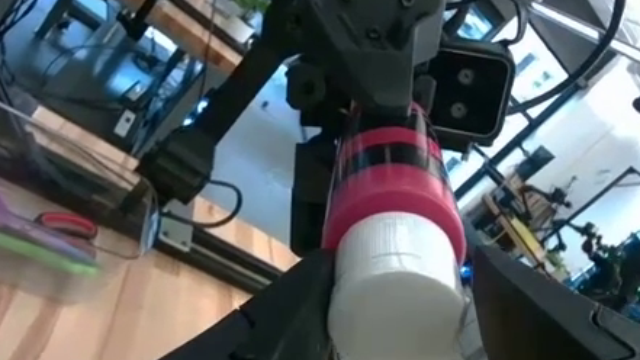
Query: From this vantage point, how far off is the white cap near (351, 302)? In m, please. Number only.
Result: 0.089
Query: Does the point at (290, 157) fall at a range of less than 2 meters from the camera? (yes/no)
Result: no
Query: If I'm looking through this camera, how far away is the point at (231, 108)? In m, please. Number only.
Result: 0.654
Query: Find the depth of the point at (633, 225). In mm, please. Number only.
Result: 3767
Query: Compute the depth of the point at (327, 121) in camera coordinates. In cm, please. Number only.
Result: 23.6
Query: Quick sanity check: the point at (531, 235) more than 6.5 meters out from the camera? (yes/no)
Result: no
